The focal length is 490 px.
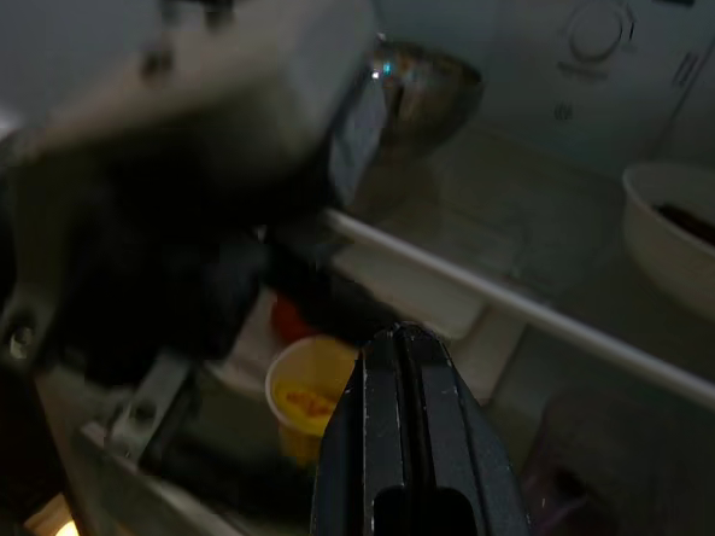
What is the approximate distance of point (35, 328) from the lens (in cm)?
10.9

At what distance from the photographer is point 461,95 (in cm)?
34.6

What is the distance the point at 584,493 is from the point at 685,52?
34.0 cm

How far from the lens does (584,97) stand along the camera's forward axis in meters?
0.430

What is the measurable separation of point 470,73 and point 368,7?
301 millimetres

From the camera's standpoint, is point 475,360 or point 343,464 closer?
point 343,464

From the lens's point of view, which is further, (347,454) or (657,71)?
(657,71)

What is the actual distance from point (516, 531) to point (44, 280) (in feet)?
0.338

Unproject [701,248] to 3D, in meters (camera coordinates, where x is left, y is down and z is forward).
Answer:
(-0.172, -0.010, 0.242)

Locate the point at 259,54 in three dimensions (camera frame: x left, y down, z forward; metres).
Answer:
(0.017, -0.036, 0.082)

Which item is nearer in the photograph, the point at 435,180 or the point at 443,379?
the point at 443,379

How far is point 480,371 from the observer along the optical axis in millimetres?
423

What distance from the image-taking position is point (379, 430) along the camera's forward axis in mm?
74

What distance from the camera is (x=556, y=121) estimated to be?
451 mm

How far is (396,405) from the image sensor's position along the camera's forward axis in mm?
79

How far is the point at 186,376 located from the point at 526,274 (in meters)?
0.410

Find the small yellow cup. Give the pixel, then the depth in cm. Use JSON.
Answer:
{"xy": [309, 394], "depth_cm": 37.2}

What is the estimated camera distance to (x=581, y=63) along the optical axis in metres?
0.419
